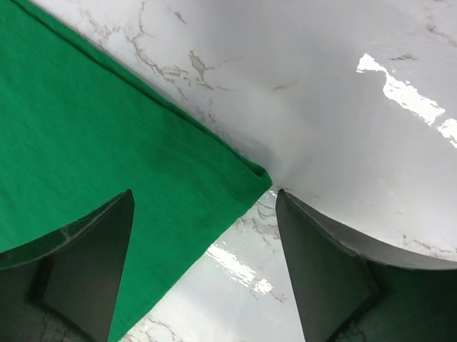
Distance from the jaw tips to the cloth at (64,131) along the approach axis? Measure in millimeters.
47 mm
how far left or right do the fingers have to go to be in line with the cloth
Measure in millimeters.
83 mm to the left
